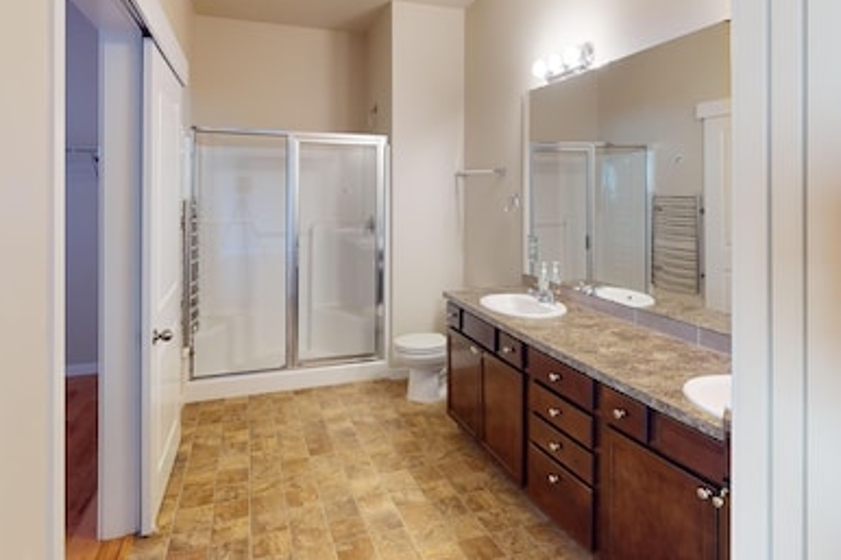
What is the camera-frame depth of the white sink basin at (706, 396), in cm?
172.5
